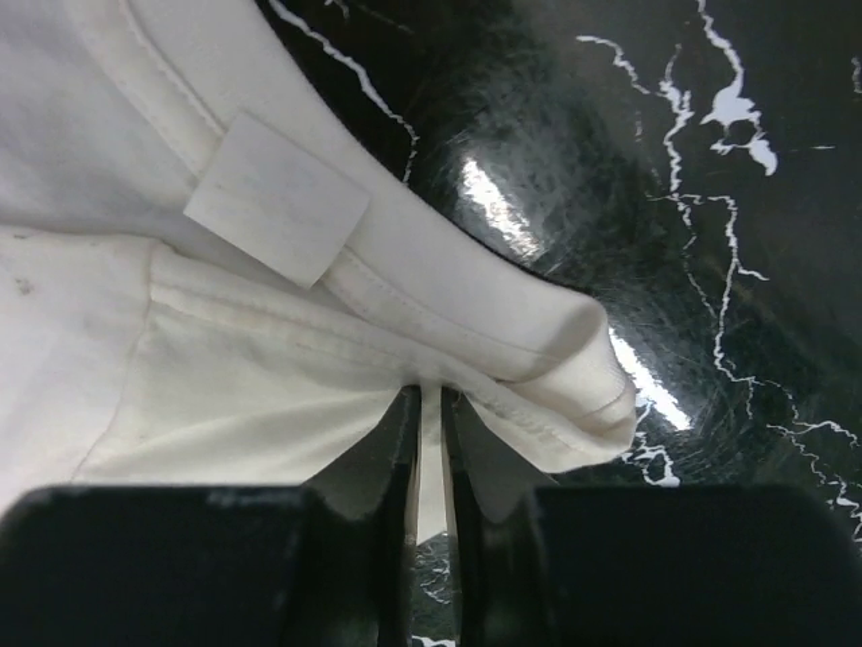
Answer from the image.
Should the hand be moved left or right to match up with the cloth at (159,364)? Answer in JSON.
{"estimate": "left"}
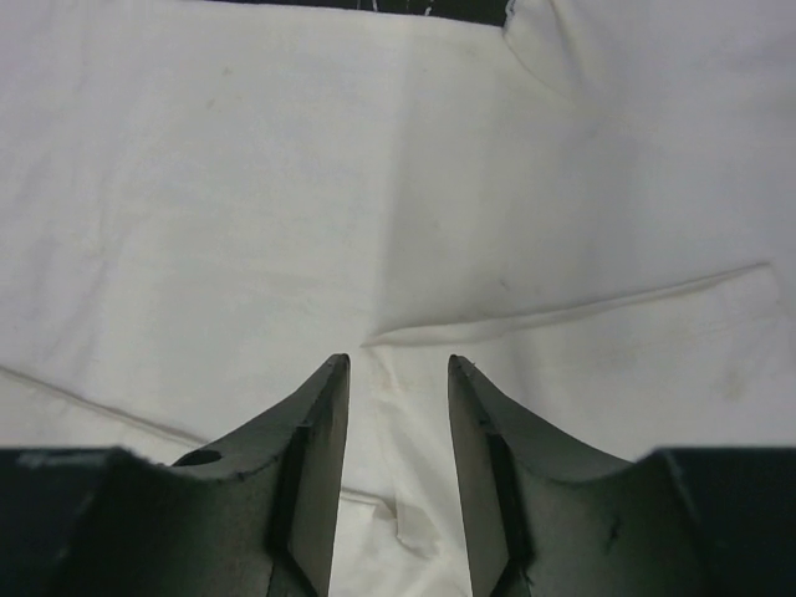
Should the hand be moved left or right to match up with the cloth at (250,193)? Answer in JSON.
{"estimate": "left"}
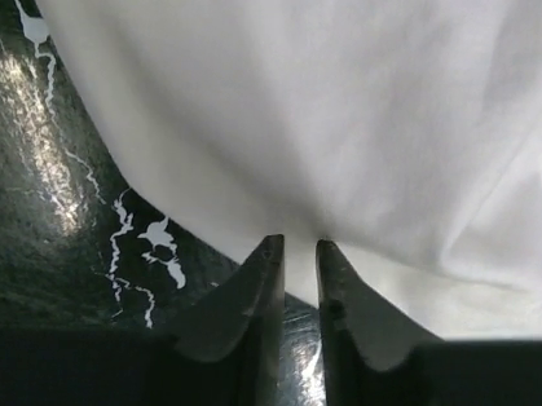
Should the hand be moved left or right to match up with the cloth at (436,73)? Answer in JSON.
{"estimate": "right"}
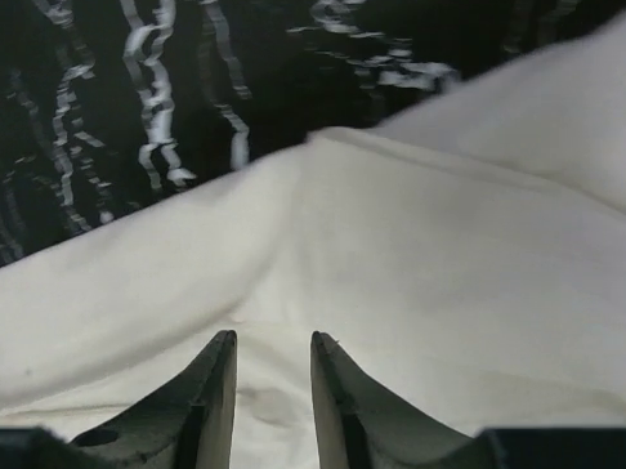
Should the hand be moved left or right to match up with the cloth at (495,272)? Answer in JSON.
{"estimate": "right"}
